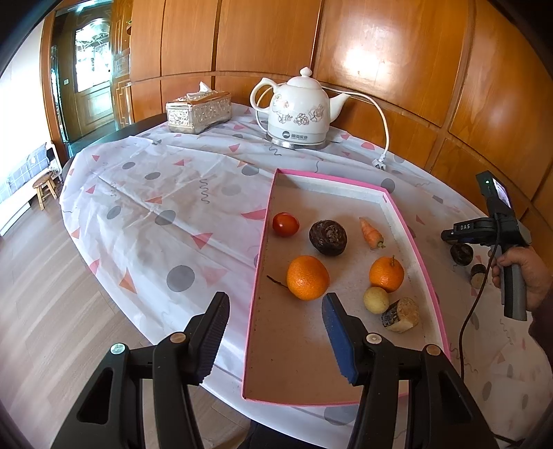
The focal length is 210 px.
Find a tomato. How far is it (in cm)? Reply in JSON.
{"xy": [285, 223], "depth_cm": 23.9}
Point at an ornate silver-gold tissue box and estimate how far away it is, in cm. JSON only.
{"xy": [196, 111], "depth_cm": 45.1}
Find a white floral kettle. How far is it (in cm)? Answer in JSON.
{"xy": [300, 111], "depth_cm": 39.2}
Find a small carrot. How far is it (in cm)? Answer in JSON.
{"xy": [373, 237], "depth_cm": 24.7}
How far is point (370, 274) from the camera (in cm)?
20.7
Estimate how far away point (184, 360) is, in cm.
6.4
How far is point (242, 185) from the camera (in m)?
0.329
